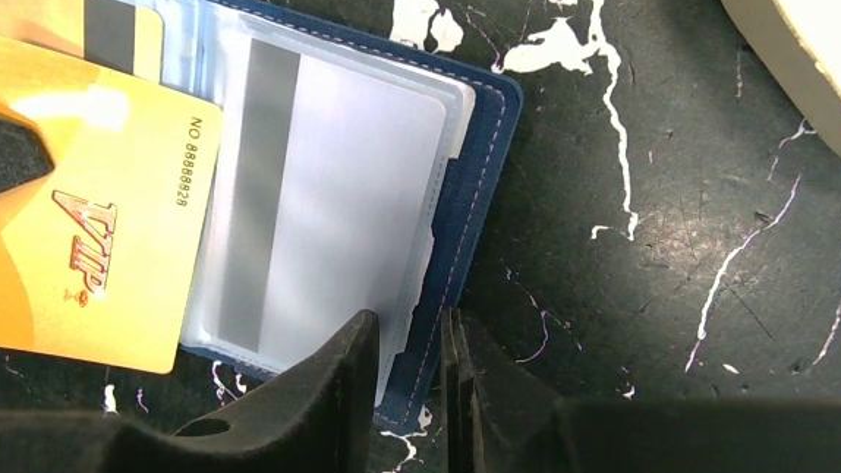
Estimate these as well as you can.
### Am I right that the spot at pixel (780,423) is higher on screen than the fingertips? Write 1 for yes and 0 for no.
0.

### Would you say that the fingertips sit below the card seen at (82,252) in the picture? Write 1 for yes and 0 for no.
1.

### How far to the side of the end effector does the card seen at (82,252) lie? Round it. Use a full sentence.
The off-center distance of the card seen at (82,252) from the gripper centerline is 3 in left.

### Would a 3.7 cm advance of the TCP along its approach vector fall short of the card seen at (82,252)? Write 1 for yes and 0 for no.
0

